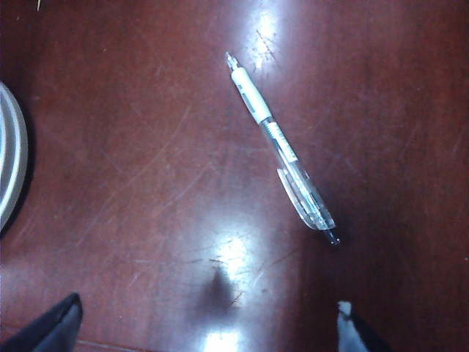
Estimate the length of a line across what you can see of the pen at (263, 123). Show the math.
Actual span ≈ 14.2 cm
Edges: (225, 55), (330, 243)
Span in the image = √((330 - 225)² + (243 - 55)²) = 215 px
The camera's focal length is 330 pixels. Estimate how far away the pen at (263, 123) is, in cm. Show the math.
Distance from the camera = focal length · actual span / span in the image = 330 · 14.2 / 215 = 21.8 cm
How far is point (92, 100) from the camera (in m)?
0.24
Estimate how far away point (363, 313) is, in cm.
18.3
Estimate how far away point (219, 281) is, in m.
0.20
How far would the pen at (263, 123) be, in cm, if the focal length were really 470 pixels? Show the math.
Distance from the camera = focal length · actual span / span in the image = 470 · 14.2 / 215 = 31.0 cm
